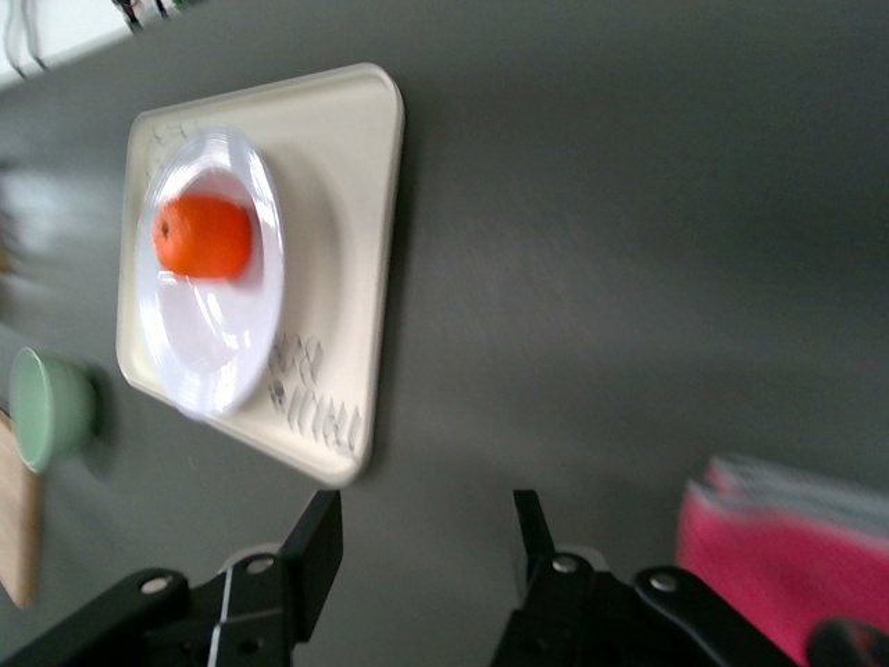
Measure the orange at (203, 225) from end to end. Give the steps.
Actual size ≈ 6.4 cm
Opposite edges: (200, 279), (205, 193)
Size in the image = √((205 - 200)² + (279 - 193)²) = 86 px
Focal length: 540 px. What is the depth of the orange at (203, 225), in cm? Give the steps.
Depth = focal length · actual size / size in the image = 540 · 6.4 / 86 = 40.2 cm
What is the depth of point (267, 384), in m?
0.412
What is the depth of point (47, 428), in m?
0.585
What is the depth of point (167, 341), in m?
0.515
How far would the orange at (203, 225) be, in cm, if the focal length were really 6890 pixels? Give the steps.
Depth = focal length · actual size / size in the image = 6890 · 6.4 / 86 = 512.7 cm
